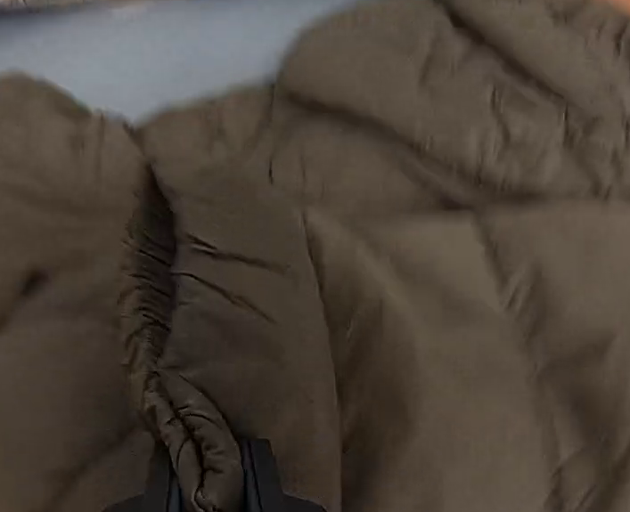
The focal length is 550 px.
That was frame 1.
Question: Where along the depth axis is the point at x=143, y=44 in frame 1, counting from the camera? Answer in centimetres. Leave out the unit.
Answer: 45.5

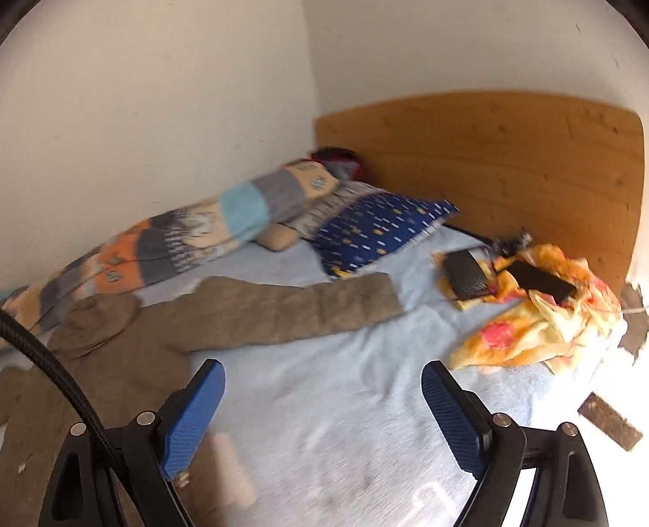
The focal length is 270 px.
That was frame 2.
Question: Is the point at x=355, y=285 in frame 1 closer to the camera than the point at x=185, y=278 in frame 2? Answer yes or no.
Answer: yes

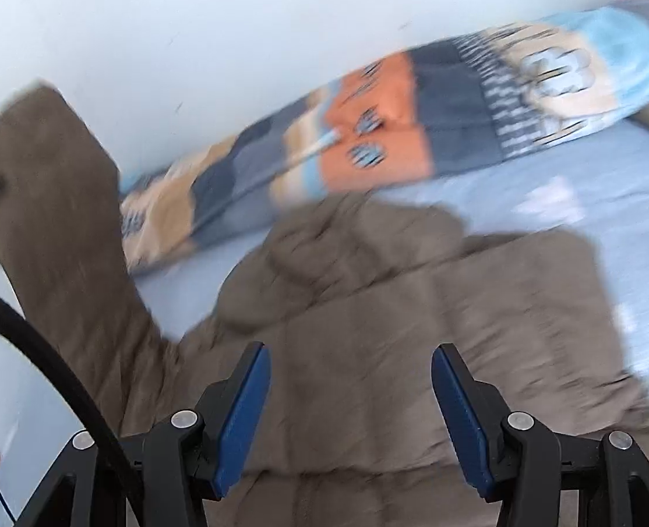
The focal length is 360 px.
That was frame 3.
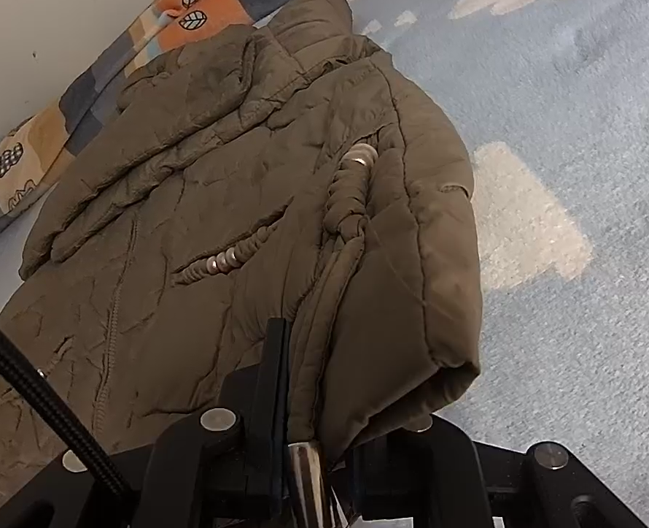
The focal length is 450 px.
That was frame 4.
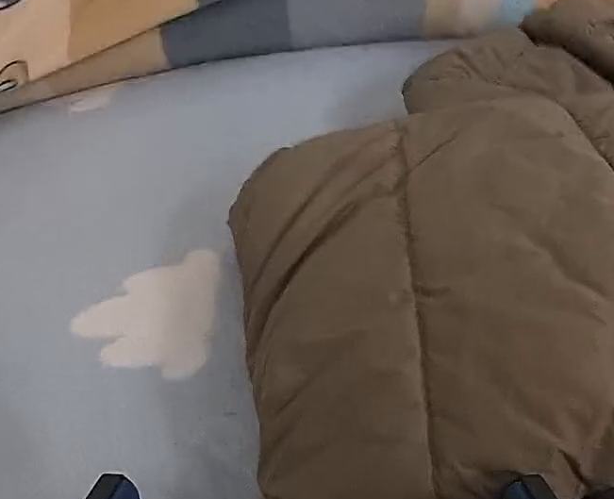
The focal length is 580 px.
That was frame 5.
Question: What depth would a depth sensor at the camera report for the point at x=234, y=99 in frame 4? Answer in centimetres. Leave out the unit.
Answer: 39.2

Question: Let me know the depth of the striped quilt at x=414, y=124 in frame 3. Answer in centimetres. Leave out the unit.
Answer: 50.1

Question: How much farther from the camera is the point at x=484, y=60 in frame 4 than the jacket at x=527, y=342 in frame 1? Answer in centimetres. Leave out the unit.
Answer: 14.9

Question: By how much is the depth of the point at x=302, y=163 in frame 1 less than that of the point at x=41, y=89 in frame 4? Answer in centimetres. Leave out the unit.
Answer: 89.8

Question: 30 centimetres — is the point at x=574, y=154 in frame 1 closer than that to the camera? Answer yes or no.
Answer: yes

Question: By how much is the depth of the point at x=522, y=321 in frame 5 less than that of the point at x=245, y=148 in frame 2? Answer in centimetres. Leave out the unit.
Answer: 104.9

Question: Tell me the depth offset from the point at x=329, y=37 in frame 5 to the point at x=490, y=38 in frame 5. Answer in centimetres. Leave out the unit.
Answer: -14.4

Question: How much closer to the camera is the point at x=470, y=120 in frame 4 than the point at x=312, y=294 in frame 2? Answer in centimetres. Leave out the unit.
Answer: 25.3

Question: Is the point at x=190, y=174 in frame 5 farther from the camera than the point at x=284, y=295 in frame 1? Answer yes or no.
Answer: yes

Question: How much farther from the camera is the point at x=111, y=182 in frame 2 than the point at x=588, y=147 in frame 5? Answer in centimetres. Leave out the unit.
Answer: 73.3

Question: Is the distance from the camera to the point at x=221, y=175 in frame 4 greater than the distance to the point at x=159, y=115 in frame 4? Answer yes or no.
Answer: no

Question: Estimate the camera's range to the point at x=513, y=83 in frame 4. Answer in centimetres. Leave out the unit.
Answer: 27.0

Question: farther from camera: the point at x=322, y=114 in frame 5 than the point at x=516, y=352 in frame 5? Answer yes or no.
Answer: yes

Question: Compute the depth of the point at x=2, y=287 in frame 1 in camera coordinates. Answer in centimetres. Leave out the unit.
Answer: 20.9

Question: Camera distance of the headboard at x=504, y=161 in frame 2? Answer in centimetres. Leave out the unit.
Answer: 53.4

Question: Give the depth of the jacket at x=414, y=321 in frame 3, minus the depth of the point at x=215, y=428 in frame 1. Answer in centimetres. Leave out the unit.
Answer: 16.6

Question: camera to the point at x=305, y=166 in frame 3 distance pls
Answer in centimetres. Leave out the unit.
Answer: 57.8

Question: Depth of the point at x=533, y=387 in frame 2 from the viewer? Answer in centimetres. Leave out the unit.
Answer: 25.7

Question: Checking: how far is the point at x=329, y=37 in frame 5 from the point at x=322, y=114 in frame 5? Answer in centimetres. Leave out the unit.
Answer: 11.8

